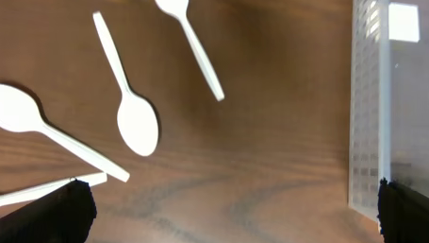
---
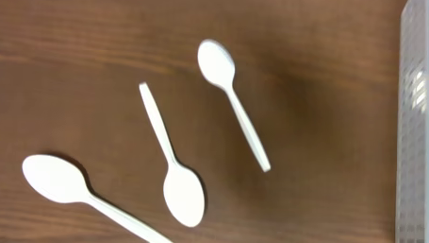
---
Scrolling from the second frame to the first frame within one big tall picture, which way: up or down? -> down
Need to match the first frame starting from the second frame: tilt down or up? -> down
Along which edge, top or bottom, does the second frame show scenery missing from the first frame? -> top
